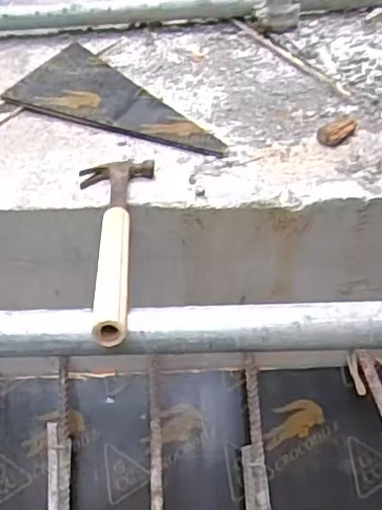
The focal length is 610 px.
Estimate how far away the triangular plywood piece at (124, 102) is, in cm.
100.7
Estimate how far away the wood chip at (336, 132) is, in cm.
88.7
